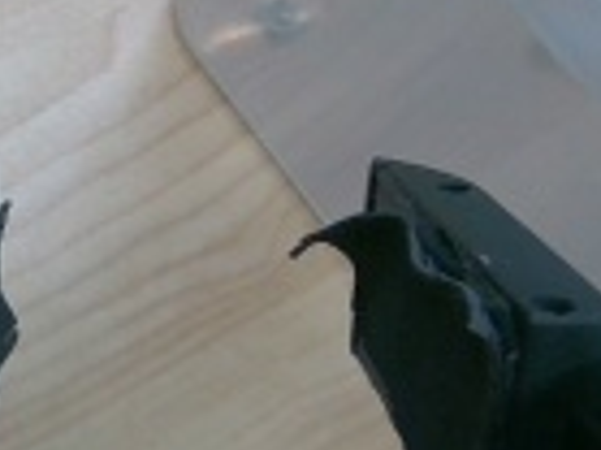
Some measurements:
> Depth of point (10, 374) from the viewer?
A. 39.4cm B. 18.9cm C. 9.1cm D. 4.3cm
B
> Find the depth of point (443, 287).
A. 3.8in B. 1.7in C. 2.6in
A
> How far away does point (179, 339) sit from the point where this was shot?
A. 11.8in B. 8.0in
B
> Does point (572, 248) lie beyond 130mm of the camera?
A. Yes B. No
A
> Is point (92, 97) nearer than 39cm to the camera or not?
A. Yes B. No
A
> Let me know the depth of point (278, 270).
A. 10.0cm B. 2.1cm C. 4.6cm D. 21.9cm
D
